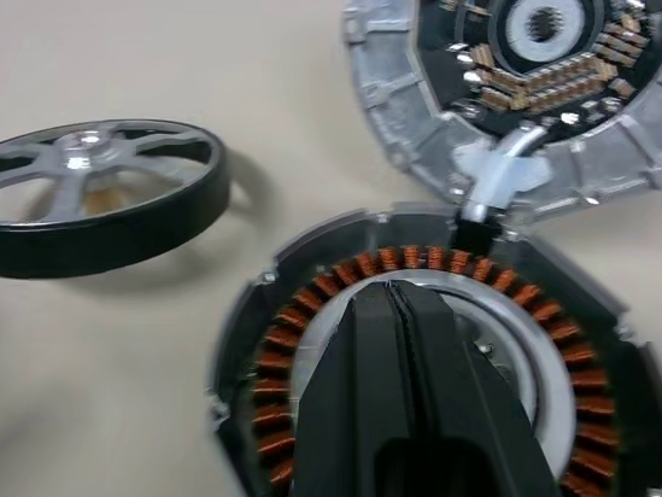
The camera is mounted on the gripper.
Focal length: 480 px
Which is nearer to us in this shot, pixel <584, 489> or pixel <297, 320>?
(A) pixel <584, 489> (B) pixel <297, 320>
A
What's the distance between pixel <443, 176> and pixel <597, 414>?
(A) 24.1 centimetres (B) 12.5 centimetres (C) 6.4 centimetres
C
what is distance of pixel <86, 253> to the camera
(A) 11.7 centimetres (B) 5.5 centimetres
A
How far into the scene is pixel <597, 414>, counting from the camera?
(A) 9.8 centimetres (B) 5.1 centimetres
A
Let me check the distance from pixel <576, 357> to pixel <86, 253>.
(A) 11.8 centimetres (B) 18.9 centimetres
A
